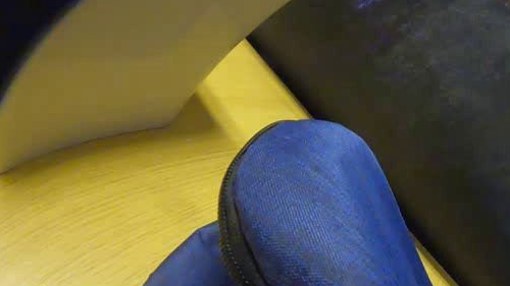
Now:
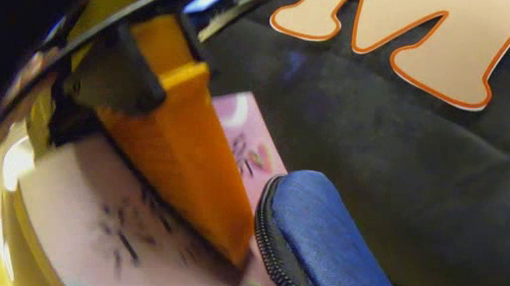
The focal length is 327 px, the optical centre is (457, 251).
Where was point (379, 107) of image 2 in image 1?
[508, 53]
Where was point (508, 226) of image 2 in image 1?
out of view
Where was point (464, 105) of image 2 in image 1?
out of view
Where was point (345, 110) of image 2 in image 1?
[468, 42]
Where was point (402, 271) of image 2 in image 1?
[452, 231]
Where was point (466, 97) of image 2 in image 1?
out of view
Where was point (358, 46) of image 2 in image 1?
out of view
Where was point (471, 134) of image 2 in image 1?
out of view
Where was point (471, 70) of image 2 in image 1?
out of view
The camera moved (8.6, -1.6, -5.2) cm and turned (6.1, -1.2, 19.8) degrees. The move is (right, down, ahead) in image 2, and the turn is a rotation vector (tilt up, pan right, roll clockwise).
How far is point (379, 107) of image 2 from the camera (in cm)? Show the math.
Same point in image 1: (508, 53)
Lens distortion: too large to triangulate
Depth by eye: about 40.5 cm
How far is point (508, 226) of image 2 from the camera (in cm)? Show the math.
Same point in image 1: out of view, so can't triangulate
Depth by eye: about 47.0 cm
